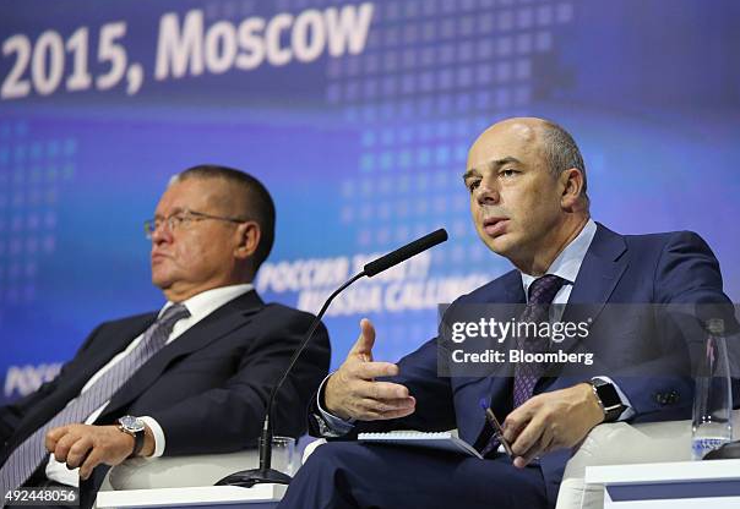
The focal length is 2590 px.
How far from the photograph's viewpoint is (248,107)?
385 inches

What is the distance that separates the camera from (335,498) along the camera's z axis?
5.21 meters

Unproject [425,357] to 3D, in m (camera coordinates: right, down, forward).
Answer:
(0.14, 0.26, 6.58)

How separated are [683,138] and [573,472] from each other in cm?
330

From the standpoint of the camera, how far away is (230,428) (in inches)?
276

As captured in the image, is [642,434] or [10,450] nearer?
[642,434]

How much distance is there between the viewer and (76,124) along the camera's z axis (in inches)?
404

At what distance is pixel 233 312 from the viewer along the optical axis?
835 cm

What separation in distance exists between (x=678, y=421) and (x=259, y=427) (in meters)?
2.03

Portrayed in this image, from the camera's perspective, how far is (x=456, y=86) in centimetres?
898

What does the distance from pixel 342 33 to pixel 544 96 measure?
1.12 m

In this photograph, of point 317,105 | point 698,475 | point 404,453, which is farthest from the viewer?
point 317,105

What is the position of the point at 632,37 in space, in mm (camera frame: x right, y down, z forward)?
(864, -715, 8531)

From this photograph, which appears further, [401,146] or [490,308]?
[401,146]

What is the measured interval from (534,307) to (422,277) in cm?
248

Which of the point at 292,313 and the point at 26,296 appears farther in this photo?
the point at 26,296

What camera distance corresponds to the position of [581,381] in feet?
19.2

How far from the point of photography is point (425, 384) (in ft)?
21.4

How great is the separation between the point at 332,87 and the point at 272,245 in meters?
0.65

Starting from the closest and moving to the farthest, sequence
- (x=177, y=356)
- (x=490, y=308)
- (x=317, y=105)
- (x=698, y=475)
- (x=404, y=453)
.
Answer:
(x=698, y=475) → (x=404, y=453) → (x=490, y=308) → (x=177, y=356) → (x=317, y=105)

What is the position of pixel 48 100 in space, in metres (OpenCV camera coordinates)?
(-1.29, -0.62, 10.41)

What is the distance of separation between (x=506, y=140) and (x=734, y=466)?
2.27 meters

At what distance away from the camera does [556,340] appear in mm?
6121
